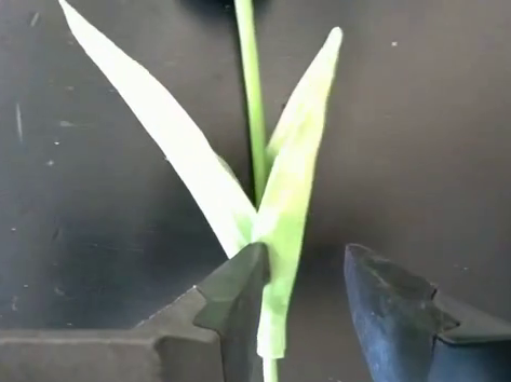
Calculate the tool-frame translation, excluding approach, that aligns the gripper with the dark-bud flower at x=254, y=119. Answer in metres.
0.016 m left, then 0.042 m up
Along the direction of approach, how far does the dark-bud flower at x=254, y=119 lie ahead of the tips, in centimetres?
about 0.6 cm
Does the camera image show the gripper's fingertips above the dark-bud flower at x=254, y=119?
no
